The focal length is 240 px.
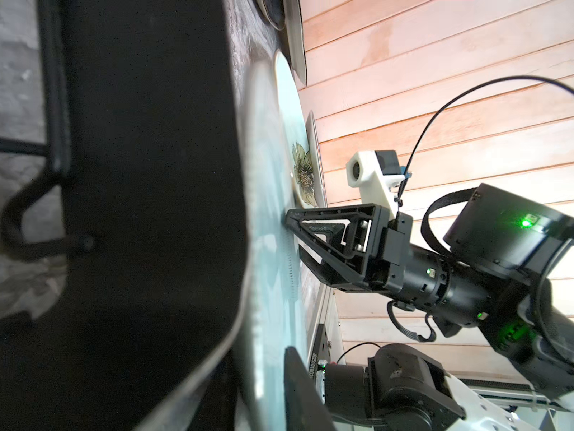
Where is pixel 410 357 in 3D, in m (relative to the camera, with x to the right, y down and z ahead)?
(0.150, 0.165, 0.314)

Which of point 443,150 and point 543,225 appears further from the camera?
point 443,150

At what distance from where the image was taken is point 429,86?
52.3cm

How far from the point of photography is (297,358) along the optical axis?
84 mm

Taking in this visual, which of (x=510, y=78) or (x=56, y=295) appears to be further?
(x=510, y=78)

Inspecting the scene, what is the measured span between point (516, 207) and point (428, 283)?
84mm

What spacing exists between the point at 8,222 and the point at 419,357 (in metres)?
0.391

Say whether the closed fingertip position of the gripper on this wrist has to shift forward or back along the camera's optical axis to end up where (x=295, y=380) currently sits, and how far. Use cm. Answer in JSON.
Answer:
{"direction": "back", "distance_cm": 1.9}

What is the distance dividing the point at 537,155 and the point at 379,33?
0.368 m

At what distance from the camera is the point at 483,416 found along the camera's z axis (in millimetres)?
281

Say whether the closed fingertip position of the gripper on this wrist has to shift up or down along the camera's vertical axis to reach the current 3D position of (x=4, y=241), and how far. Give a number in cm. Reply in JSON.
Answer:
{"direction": "up", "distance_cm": 4.7}

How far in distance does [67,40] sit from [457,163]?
2.061 feet

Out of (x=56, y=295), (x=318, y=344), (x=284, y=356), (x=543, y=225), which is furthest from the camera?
(x=318, y=344)

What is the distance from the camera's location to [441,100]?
0.524 m

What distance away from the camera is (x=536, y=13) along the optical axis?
0.473 meters

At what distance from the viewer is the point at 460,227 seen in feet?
0.781

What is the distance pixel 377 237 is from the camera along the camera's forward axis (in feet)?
0.708

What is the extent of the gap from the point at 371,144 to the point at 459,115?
16.2 centimetres

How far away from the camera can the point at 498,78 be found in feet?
1.595

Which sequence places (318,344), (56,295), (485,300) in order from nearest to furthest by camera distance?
1. (56,295)
2. (485,300)
3. (318,344)

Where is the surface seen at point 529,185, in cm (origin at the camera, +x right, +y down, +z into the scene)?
(46.1, -5.4, 52.6)

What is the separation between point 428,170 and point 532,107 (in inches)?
7.14

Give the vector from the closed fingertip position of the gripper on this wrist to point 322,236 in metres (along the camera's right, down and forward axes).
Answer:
(0.048, -0.031, 0.179)

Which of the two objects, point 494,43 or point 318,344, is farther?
point 494,43

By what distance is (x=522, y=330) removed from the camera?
220 mm

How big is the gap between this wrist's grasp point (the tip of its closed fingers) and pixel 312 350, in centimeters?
30.2

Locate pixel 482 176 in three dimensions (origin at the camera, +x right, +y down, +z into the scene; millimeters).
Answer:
(387, -73, 538)
